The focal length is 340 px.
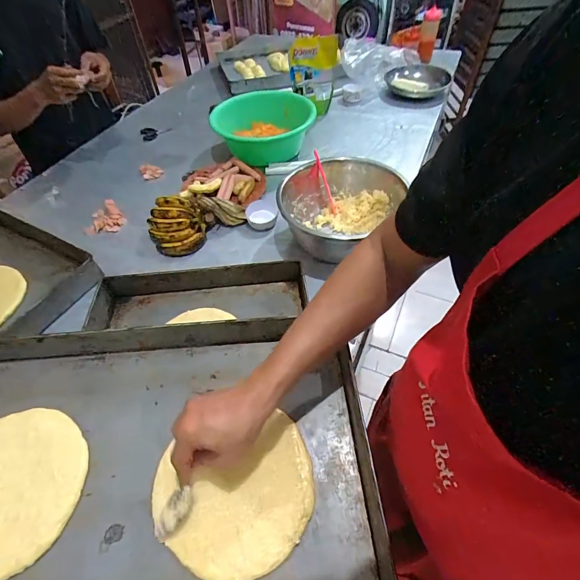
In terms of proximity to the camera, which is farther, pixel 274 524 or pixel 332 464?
pixel 332 464

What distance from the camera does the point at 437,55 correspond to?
5.166 feet

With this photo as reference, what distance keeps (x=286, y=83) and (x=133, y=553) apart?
1.547 m

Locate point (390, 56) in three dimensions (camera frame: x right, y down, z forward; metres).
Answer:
(0.398, -0.929, 1.330)

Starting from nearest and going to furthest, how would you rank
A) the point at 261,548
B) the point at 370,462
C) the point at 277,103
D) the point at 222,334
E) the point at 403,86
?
the point at 261,548, the point at 370,462, the point at 222,334, the point at 277,103, the point at 403,86

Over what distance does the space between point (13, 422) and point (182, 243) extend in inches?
17.91

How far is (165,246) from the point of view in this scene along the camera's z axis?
800 mm

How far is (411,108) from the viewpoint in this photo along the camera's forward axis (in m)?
1.223

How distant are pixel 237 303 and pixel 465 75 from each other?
209.8 cm

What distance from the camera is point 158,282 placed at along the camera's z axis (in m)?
0.694

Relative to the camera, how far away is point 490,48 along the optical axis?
2009 mm

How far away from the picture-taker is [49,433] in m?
0.478

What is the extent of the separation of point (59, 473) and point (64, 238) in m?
0.554

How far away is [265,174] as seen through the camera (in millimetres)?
977

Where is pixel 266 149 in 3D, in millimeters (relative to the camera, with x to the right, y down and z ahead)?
(-67, -400, 954)

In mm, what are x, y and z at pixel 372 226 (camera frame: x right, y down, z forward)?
(203, -156, 824)

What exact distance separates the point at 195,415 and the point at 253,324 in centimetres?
18.2

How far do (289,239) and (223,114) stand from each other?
499 mm

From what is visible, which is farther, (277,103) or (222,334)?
(277,103)

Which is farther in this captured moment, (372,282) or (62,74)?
(62,74)

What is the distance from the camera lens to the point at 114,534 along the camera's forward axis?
419 millimetres

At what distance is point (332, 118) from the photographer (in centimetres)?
123.2

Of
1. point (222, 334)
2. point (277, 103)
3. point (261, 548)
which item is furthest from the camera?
point (277, 103)
